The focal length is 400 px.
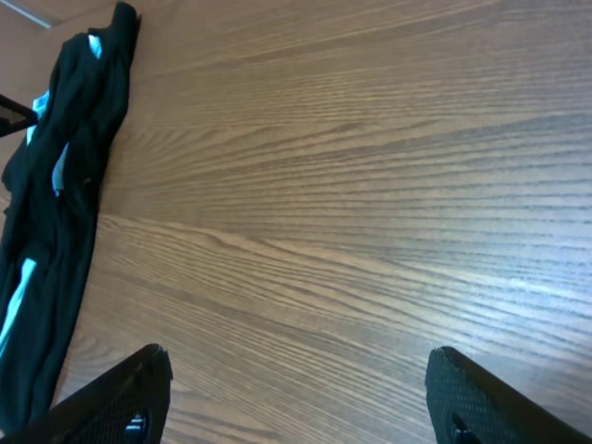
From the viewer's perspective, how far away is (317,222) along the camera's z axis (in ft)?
1.21

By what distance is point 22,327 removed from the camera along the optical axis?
58.8 centimetres

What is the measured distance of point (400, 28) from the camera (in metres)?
0.37

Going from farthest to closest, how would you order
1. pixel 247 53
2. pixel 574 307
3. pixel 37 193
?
pixel 37 193 → pixel 247 53 → pixel 574 307

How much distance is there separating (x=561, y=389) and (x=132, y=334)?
0.43m

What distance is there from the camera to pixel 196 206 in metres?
0.46

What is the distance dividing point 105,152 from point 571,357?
0.60 metres

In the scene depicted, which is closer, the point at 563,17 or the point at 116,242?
the point at 563,17

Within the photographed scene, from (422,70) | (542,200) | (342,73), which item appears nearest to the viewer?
(542,200)

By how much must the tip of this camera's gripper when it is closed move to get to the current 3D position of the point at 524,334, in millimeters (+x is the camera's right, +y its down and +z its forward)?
(150, 40, 166)

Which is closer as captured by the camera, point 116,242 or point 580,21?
point 580,21

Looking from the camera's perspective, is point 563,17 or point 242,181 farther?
point 242,181

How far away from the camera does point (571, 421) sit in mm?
238

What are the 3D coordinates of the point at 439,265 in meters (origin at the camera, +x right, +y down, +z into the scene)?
(0.108, 0.033, 0.300)

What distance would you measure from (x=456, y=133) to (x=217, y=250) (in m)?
0.26

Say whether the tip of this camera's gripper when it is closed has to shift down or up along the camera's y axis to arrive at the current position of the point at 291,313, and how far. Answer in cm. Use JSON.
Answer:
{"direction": "down", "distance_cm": 4.8}

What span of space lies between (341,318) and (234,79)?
0.31 metres

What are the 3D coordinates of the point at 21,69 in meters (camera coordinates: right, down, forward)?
(-0.605, -0.336, 0.874)

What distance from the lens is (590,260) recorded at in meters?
0.25

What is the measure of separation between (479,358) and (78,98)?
0.63m

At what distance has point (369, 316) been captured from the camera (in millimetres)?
321

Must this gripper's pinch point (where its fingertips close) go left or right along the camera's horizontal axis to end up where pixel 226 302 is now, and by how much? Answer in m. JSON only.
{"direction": "left", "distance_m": 0.071}

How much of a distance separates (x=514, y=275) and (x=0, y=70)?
3.394 feet

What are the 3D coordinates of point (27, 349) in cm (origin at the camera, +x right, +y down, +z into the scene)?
(-38.7, 18.4, 57.4)

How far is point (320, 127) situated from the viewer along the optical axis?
39.1cm

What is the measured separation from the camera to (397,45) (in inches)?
14.30

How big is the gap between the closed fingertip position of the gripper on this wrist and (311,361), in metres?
0.26
